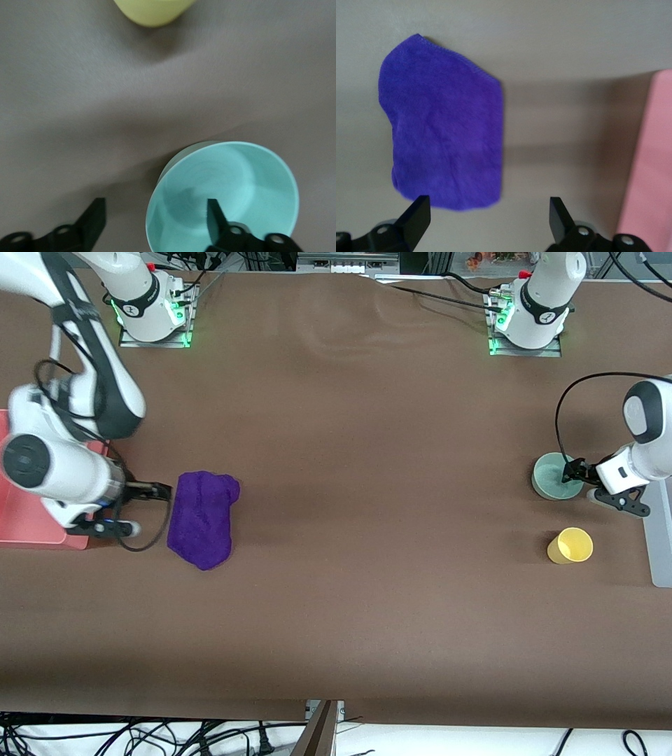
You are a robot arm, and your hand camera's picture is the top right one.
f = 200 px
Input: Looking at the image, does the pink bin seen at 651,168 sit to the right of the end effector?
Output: Yes
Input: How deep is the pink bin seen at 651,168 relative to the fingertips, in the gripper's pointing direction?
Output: 5.1 in forward.
